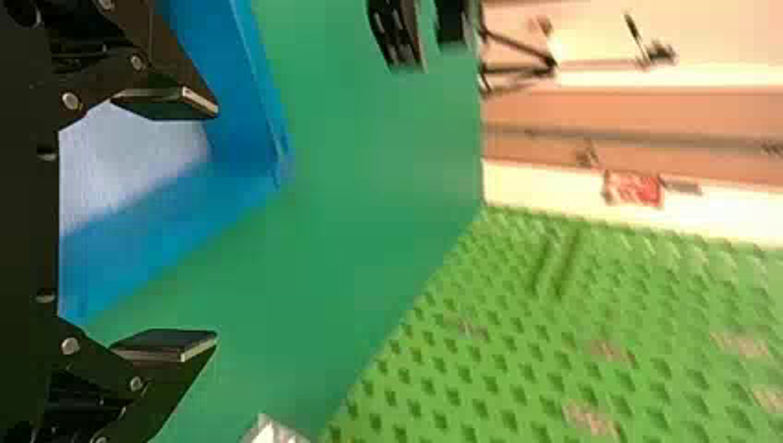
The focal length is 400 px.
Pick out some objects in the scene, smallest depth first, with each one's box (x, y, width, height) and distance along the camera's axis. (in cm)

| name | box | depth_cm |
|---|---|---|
| green studded mat | [321, 209, 462, 234] | 78.4 |
| red and white box | [602, 172, 61, 37] | 136.1 |

